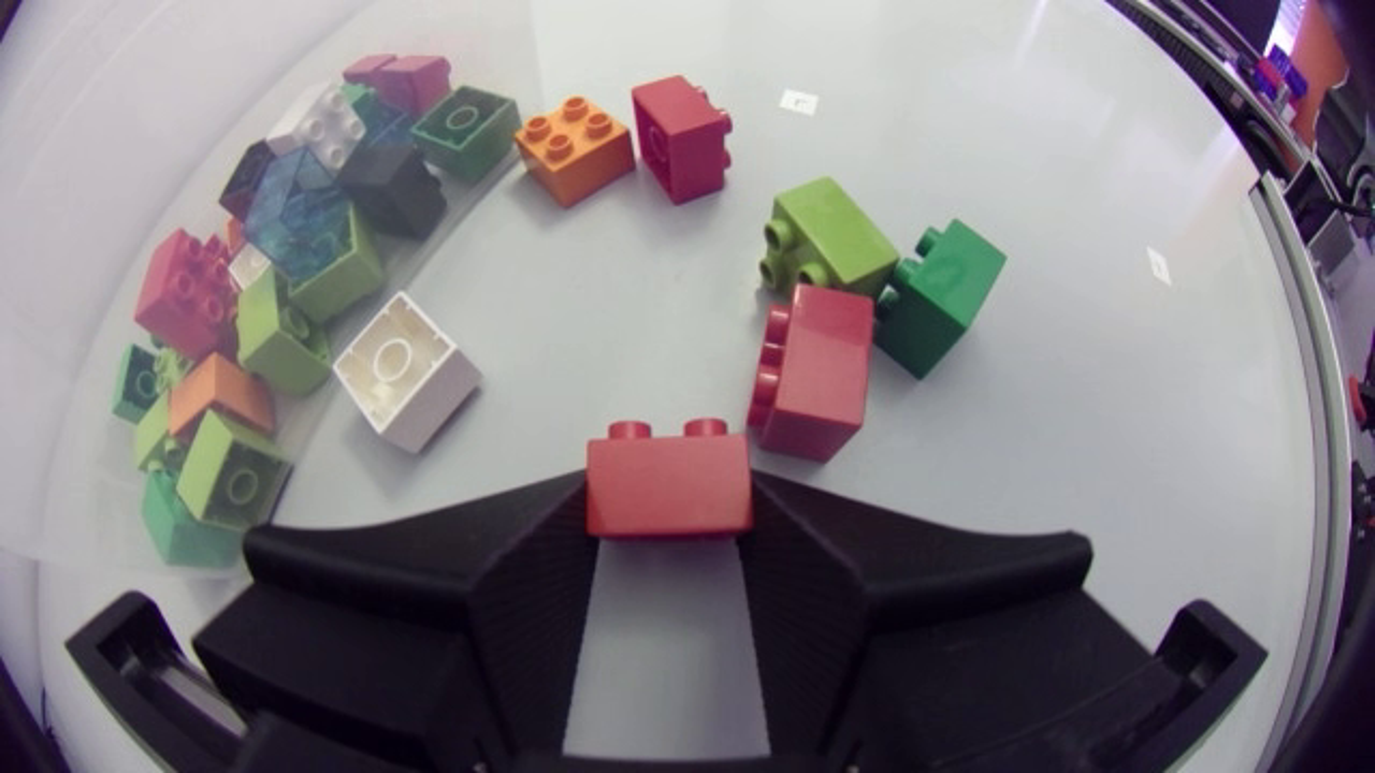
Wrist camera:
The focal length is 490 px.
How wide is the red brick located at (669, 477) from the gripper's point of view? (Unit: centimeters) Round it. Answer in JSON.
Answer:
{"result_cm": 2}
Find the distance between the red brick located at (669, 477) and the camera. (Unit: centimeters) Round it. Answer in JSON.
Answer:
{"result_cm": 9}
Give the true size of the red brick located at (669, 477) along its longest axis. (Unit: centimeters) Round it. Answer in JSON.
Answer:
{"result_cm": 3}
